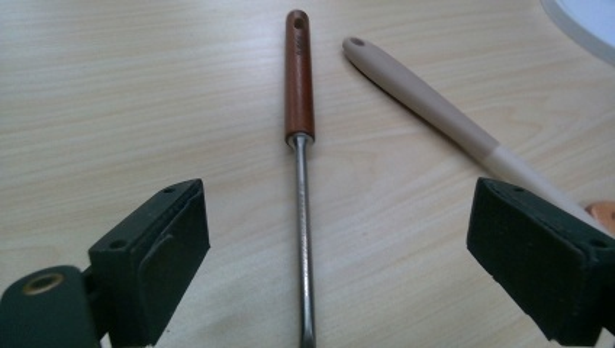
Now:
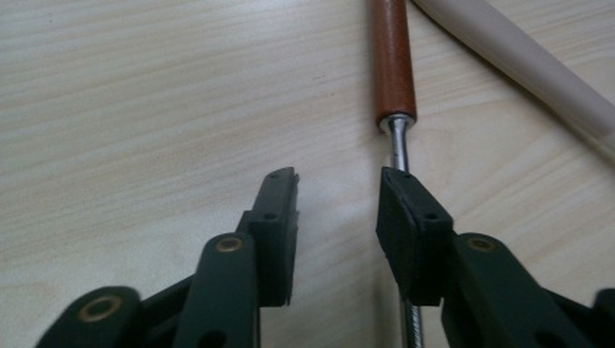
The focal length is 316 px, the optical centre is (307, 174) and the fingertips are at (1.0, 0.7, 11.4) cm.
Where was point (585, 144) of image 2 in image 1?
[480, 166]
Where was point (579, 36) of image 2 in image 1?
[478, 92]
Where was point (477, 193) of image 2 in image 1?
[393, 197]
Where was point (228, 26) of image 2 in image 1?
[212, 77]
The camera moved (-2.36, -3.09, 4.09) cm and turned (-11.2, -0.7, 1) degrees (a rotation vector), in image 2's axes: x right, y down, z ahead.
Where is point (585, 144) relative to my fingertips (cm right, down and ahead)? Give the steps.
Match in image 1: (480, 166)
Lens distortion: small
With the camera's turn undone = (480, 166) rotated by (11.2, 0.7, -1) degrees = (489, 100)
Shift in x = 489 − 585 = -96 px
Pixels from centre = 489 − 307 = 182 px
Depth = (focal length × move right − pixels from centre × move ahead) ÷ shift = (316 × (-2.36) − 182 × 4.09) ÷ (-96) = (-745.76 − 744.38) ÷ (-96) = -1490.14 ÷ (-96) = 15.5 cm
Right of the camera ≈ 13.8 cm
Down from the camera ≈ -1.5 cm
Offset = (right, down, depth) − fingertips = (13.8, -1.5, 15.5) − (1.0, 0.7, 11.4) = (12.8, -2.2, 4.1) cm
Between the fingers? no
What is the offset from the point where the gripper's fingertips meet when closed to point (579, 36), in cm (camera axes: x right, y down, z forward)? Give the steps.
Match in image 1: (478, 92)
Lens distortion: small
With the camera's turn undone = (478, 92) rotated by (11.2, 0.7, -1) degrees = (494, 17)
Shift in x = 494 − 579 = -85 px
Pixels from centre = 494 − 307 = 187 px
Depth = (focal length × move right − pixels from centre × move ahead) ÷ shift = (316 × (-2.36) − 187 × 4.09) ÷ (-85) = (-745.76 − 764.83) ÷ (-85) = -1510.59 ÷ (-85) = 17.8 cm
Right of the camera ≈ 15.5 cm
Down from the camera ≈ -7.8 cm
Offset = (right, down, depth) − fingertips = (15.5, -7.8, 17.8) − (1.0, 0.7, 11.4) = (14.5, -8.5, 6.4) cm
Between the fingers? no
